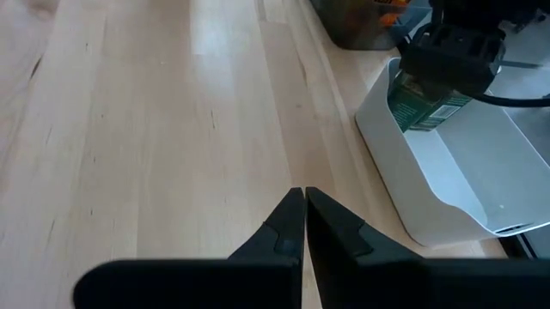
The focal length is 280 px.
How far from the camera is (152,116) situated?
27.4cm

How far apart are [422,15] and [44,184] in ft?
1.573

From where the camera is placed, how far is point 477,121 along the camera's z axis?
1.078ft

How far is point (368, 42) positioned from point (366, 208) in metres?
0.261

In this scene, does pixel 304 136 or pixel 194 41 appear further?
pixel 194 41

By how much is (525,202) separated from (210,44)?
0.396 metres

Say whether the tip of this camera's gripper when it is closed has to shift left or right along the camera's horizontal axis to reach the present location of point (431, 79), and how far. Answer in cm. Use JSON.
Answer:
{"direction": "right", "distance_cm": 10.1}

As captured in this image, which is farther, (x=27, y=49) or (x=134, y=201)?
(x=27, y=49)

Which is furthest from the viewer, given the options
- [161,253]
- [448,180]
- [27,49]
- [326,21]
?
[326,21]

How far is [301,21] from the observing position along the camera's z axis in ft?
1.399

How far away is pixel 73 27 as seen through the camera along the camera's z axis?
30.1cm

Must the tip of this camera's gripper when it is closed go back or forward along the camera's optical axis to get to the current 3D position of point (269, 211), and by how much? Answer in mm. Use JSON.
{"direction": "forward", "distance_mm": 149}

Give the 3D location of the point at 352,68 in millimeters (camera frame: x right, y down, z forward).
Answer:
(113, -124, 401)

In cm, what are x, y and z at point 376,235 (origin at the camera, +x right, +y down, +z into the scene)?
(2.4, 1.9, 6.6)

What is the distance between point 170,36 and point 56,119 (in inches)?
6.27

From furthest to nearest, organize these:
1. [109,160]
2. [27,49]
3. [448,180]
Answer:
[448,180] → [27,49] → [109,160]

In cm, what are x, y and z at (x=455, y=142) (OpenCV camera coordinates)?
(23.4, -1.4, 35.5)

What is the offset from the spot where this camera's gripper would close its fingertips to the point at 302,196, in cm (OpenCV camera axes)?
(-0.1, -0.4, -1.5)

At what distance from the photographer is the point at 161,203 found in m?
0.235

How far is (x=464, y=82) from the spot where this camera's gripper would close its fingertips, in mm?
155

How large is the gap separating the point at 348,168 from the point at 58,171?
0.893 ft

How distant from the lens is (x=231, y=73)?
33.2 cm

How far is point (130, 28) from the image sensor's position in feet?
1.060

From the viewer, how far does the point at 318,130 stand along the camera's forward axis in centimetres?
32.4

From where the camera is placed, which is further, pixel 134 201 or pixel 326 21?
pixel 326 21

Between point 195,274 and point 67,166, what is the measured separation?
25.2cm

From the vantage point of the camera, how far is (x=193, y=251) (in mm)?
224
